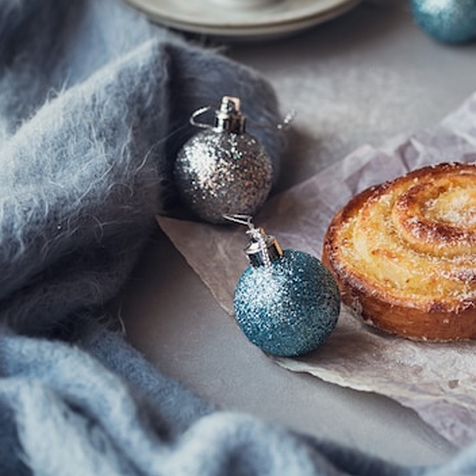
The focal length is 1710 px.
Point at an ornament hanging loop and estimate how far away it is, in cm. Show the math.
Position in the image: (257, 242)
Opposite edges: (235, 214), (273, 261)
Apparent size = √((273 − 235)² + (261 − 214)²) = 60 px
Physical size ≈ 2.2 cm
Distance = focal length × physical size / apparent size = 1710 × 2.2 / 60 = 62.7 cm
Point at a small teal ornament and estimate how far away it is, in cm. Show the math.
Position in the image: (284, 296)
Opposite edges: (241, 215), (311, 350)
Apparent size = √((311 − 241)² + (350 − 215)²) = 152 px
Physical size ≈ 5.4 cm
Distance = focal length × physical size / apparent size = 1710 × 5.4 / 152 = 60.8 cm
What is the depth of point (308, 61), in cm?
82.5
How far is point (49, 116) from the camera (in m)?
0.668
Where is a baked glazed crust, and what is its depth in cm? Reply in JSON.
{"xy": [442, 258], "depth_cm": 63.8}
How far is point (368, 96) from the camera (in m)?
0.795
